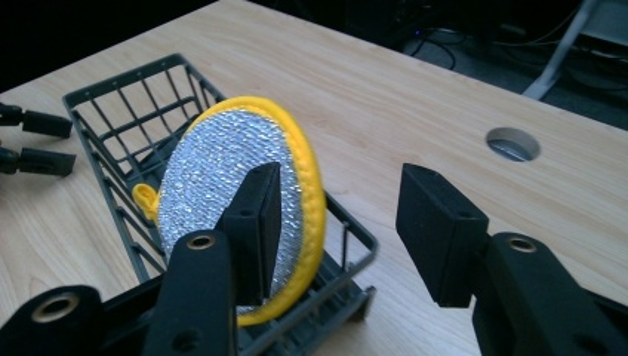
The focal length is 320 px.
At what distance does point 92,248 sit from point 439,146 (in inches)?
12.79

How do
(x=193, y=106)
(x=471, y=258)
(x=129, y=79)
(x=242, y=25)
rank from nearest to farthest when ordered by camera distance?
(x=471, y=258) → (x=129, y=79) → (x=193, y=106) → (x=242, y=25)

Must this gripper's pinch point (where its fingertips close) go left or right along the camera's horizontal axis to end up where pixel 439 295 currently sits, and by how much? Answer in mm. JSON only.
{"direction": "right", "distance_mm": 22}

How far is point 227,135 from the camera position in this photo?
0.165 m

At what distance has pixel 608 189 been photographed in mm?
273

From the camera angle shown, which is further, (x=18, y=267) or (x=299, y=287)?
(x=18, y=267)

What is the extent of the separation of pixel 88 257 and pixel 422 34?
1.828 metres

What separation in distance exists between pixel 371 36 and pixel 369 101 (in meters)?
1.336

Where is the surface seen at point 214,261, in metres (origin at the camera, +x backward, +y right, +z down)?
(-0.061, -0.019, 0.016)

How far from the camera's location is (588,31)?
3.940ft

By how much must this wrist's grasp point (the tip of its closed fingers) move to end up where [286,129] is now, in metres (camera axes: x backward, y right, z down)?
(-0.035, -0.021, -0.028)

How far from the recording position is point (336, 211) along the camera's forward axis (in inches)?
6.03

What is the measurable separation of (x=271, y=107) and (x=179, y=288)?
0.115 m

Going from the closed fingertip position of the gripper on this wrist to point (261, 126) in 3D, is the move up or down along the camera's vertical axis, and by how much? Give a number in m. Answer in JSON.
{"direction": "up", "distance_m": 0.031}

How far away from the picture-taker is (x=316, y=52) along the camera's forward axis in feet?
1.483

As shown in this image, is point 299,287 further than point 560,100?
No

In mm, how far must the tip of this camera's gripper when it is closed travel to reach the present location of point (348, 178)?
187

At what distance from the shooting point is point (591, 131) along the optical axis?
12.59 inches

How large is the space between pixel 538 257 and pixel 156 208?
0.195m

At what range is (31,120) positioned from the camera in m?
0.331

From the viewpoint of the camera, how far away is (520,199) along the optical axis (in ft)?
0.890

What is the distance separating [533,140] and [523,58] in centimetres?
155.2

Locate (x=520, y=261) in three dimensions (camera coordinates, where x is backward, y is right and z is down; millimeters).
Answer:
(-60, 39, 16)

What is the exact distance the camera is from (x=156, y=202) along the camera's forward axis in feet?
0.656

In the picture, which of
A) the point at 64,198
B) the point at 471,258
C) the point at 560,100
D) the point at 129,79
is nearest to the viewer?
the point at 471,258

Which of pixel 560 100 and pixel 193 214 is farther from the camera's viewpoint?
pixel 560 100

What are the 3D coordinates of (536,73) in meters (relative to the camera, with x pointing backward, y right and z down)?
(-1.453, 1.017, -0.474)
